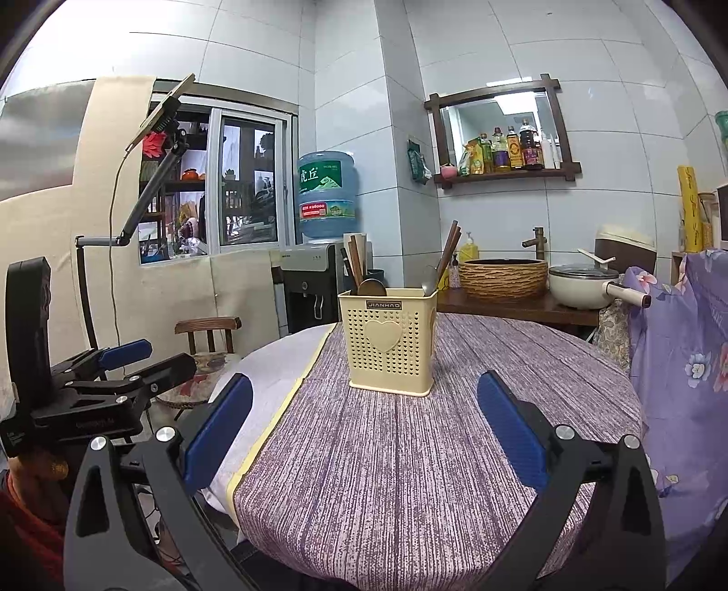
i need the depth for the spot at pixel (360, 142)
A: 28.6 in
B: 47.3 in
B

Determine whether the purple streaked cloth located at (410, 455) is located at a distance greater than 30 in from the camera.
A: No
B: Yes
A

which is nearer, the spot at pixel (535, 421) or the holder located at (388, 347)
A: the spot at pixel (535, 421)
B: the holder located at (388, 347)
A

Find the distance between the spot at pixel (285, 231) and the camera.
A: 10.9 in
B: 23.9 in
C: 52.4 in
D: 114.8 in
C

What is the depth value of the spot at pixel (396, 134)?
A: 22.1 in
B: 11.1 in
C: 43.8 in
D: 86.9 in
C

